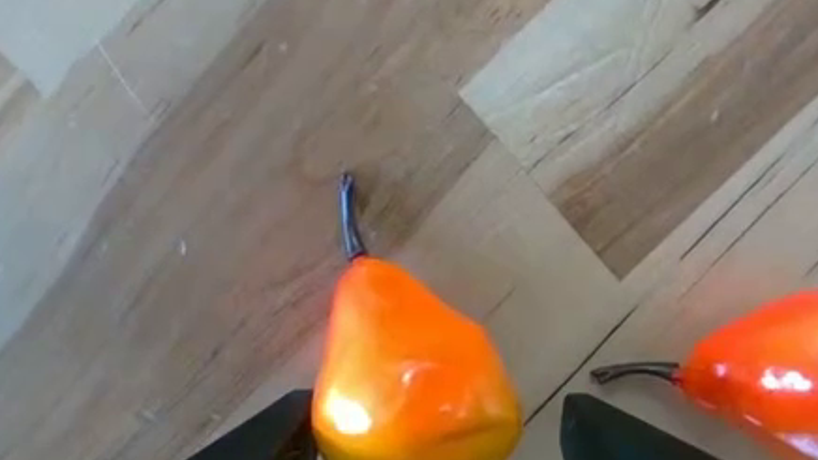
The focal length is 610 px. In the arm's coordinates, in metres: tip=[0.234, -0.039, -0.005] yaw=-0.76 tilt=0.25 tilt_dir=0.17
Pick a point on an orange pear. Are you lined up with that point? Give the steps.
Orange pear: at (408, 385)
Going straight down, the gripper lands at: (438, 427)
Error right in the image ≈ -0.010 m
Error up in the image ≈ 0.014 m
Image right, in the arm's axes = (cos(yaw), sin(yaw)) = (cos(-0.76), sin(-0.76)) = (0.725, -0.689)
Image up, in the arm's axes = (-sin(yaw), cos(yaw)) = (0.689, 0.725)
Move = error right × image right + error up × image up = -0.010 × (0.725, -0.689) + 0.014 × (0.689, 0.725) = (0.002, 0.017) m
Goal = tip + move = (0.234, -0.039) + (0.002, 0.017) = (0.236, -0.022) m
Length of the move = √(0.002² + 0.017²) = 0.017 m
Lined up (within 0.02 m)? 0.017 < 0.02, so yes
